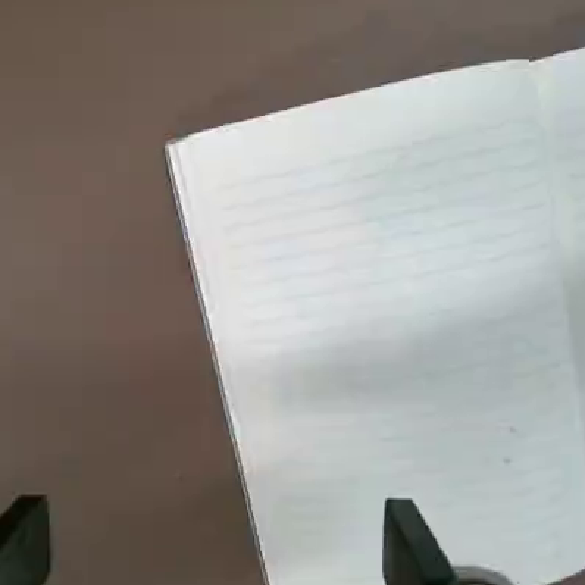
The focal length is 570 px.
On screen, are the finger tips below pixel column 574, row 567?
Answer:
No.
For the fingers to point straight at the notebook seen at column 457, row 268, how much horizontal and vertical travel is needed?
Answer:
Right 9.0 cm / up 6.2 cm.
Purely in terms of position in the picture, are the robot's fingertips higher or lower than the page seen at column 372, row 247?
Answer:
Lower.
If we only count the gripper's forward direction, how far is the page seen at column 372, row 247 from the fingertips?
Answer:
8.1 cm.
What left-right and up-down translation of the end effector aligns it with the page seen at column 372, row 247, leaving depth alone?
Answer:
Right 5.6 cm / up 7.0 cm.
